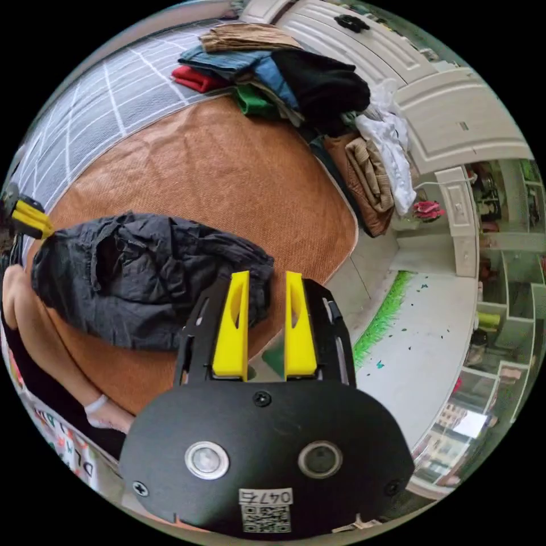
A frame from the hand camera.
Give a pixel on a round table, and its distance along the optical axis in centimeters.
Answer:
Not in the image
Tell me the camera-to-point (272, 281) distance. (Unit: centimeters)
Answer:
40.4 centimetres
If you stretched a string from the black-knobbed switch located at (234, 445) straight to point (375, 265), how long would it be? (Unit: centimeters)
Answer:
Black-knobbed switch not visible
